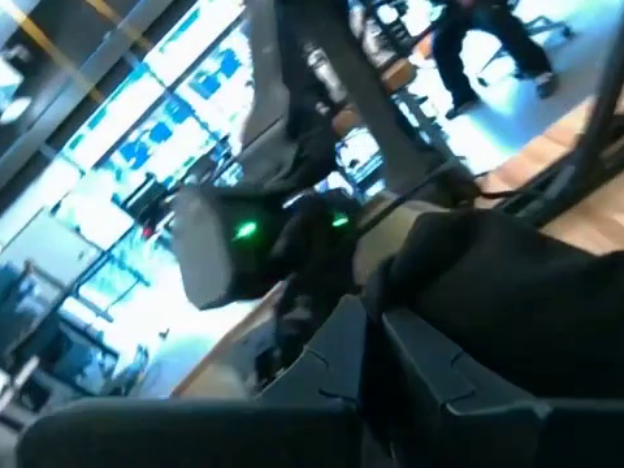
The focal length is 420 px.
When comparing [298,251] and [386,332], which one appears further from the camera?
[298,251]

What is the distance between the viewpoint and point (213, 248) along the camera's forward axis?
252mm

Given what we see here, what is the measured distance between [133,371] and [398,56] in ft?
11.236

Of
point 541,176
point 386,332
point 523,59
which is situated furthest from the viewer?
point 523,59

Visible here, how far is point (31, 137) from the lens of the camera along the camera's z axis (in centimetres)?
407.9

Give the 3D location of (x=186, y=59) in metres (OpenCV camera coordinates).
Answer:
(-1.143, -1.598, 3.891)

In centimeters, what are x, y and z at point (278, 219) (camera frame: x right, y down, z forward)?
(-2.1, -1.0, 27.5)

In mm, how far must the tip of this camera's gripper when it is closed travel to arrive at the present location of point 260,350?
185

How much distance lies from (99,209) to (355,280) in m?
4.535

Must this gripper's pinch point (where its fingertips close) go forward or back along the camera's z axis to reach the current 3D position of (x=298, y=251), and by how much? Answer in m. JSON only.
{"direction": "forward", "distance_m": 0.164}

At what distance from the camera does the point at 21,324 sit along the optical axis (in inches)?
139.20

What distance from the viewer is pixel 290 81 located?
0.352 meters

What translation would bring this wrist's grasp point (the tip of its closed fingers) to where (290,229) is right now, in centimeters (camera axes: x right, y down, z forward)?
(-2.8, -2.3, 16.6)

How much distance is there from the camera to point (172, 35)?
3.820 meters

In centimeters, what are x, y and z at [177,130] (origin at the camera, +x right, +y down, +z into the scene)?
(-128.1, -98.7, 407.3)

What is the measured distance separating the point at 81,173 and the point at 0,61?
1121mm

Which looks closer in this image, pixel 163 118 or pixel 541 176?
pixel 541 176

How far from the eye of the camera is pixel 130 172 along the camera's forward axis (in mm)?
4176

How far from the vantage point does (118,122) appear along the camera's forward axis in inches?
160.48

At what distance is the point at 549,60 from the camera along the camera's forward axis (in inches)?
101.81

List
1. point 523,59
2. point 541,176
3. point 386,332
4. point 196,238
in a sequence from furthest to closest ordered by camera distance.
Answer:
point 523,59
point 541,176
point 196,238
point 386,332

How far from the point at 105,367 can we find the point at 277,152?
4.236 meters

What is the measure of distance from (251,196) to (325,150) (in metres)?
0.073

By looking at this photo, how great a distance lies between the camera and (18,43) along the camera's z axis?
382.1 centimetres

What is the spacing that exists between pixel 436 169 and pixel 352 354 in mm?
422

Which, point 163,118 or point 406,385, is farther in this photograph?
point 163,118

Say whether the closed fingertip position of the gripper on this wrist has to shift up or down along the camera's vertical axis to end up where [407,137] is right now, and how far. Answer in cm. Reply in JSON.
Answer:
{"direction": "up", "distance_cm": 12.8}
